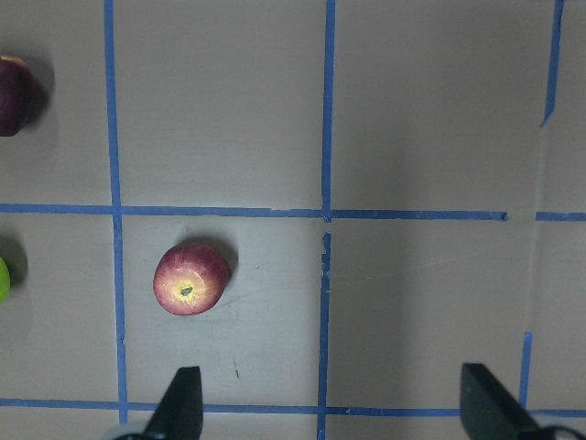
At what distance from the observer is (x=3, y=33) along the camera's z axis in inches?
18.40

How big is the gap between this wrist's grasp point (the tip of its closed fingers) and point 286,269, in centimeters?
33.4

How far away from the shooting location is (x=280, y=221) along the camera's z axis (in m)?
0.49

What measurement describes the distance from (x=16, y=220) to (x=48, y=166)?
7.5cm

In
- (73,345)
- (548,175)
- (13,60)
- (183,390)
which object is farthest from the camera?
(73,345)

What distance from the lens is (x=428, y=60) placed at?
0.46 meters

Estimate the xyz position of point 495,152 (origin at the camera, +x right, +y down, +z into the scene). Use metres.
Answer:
(0.223, -0.077, 0.472)

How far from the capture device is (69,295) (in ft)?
1.65

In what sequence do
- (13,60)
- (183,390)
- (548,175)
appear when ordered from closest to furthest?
(183,390) → (13,60) → (548,175)

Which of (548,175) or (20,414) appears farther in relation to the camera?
(20,414)

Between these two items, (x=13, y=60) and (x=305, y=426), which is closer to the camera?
(x=13, y=60)

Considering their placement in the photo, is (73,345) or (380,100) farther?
(73,345)

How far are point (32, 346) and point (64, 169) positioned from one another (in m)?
0.22

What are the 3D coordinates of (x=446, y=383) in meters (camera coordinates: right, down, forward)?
(0.180, 0.193, 0.507)

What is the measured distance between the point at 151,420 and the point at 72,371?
1.570ft

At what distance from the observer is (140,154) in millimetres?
480

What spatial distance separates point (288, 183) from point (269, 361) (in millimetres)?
213

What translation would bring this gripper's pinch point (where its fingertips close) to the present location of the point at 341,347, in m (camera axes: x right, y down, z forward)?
(0.042, 0.092, 0.344)

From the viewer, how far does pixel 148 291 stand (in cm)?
50.0

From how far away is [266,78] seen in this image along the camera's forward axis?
467 millimetres

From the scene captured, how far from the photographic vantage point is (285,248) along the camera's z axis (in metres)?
0.49

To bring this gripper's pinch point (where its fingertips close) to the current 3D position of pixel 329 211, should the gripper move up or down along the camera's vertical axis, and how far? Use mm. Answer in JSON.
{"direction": "up", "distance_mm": 69}

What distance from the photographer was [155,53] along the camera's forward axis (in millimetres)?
466

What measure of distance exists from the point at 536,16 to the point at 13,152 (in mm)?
598

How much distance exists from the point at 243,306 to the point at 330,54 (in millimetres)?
302

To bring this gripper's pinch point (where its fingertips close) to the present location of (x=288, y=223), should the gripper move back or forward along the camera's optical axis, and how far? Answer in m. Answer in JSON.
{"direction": "forward", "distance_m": 0.326}

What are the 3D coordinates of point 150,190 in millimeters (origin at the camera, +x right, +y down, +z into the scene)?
(-165, -36, 485)
